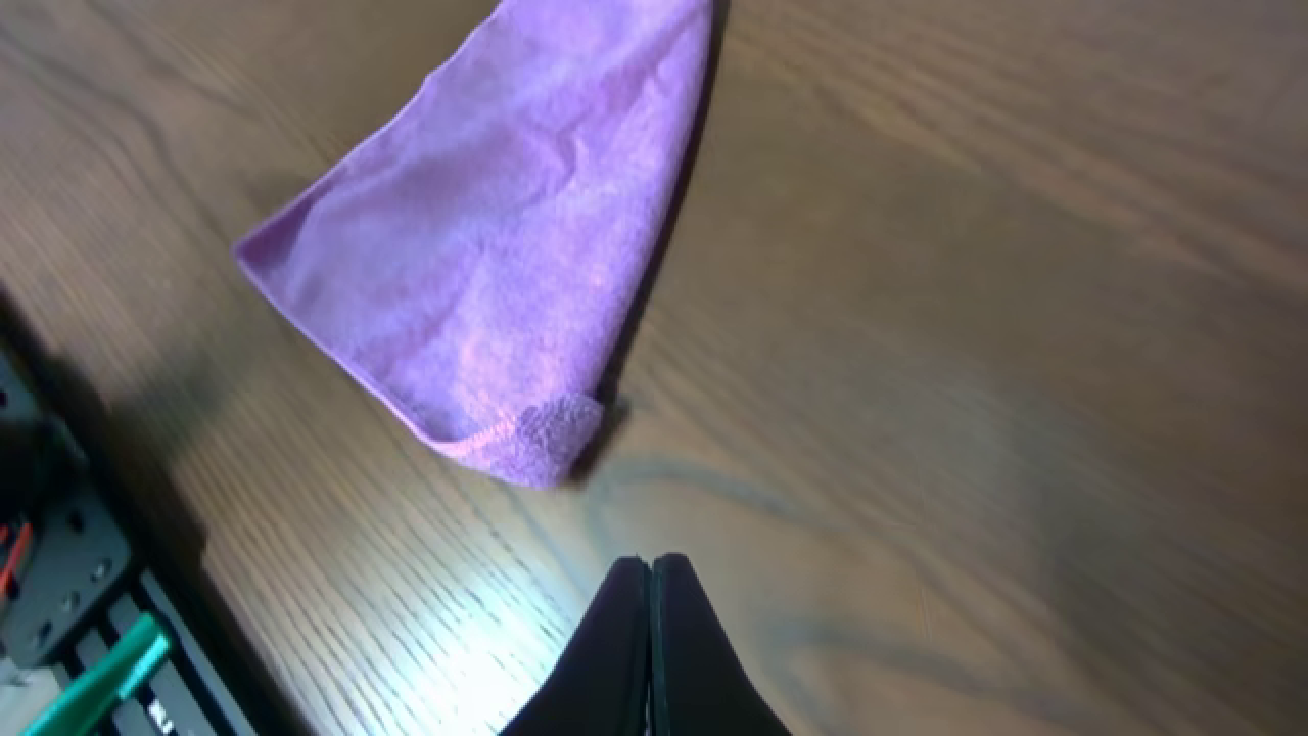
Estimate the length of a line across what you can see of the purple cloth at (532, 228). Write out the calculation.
Physical span ≈ 25.1 cm
Opposite edges: (372, 389), (706, 55)
Apparent span = √((706 − 372)² + (389 − 55)²) = 472 px
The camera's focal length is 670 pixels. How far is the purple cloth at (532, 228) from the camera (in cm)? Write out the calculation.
Distance = focal length × physical span ÷ apparent span = 670 × 25.1 ÷ 472 = 35.6 cm
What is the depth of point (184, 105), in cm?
48.0
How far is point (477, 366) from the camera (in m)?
0.323
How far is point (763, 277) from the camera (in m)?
0.315
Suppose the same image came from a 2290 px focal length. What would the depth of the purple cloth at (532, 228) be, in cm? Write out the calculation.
Distance = focal length × physical span ÷ apparent span = 2290 × 25.1 ÷ 472 = 121.8 cm
